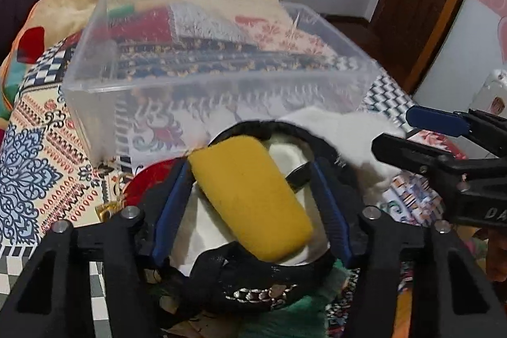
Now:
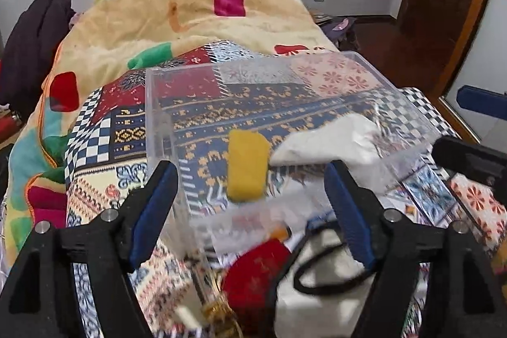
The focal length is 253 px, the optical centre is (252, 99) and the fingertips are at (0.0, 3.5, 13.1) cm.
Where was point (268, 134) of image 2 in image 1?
[207, 68]
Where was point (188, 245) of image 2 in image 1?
[106, 154]
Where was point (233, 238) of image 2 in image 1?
[152, 150]
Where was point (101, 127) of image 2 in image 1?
[55, 57]
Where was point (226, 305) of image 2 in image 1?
[121, 205]
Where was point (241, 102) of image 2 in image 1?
[189, 47]
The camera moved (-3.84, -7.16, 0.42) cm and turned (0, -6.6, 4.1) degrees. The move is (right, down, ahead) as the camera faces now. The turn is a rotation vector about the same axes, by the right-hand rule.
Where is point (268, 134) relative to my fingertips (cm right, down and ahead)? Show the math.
Match in image 1: (207, 68)
Lens distortion: small
Corrected for the turn = (207, 68) rotated by (0, 6.6, -4.1) degrees = (235, 71)
Shift in y = 71 - 134 = -63 px
Pixels from centre = 71 - 99 = -28 px
Depth = (focal length * move down - pixels from centre * move ahead) / shift = (253 * (-7.16) - (-28) * 0.42) / (-63) = (-1811.48 - (-11.76)) / (-63) = -1799.72 / (-63) = 28.6 cm
Right of the camera = (x - centre x) * depth / focal length = (268 - 252) * 28.6 / 253 = 1.8 cm
Down from the camera = (y - centre y) * depth / focal length = (134 - 99) * 28.6 / 253 = 4.0 cm
Offset = (right, down, depth) - fingertips = (1.8, 4.0, 28.6) - (0.0, 3.5, 13.1) = (1.8, 0.5, 15.5) cm
If I closed now, would that point be between the fingertips? no
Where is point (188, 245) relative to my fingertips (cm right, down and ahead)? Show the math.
Match in image 1: (106, 154)
Lens distortion: too large to triangulate
Depth ≈ 16.2 cm
Right of the camera ≈ -4.8 cm
Down from the camera ≈ 10.9 cm
Offset = (right, down, depth) - fingertips = (-4.8, 10.9, 16.2) - (0.0, 3.5, 13.1) = (-4.8, 7.4, 3.1) cm
If I closed now, would that point be between the fingertips? no
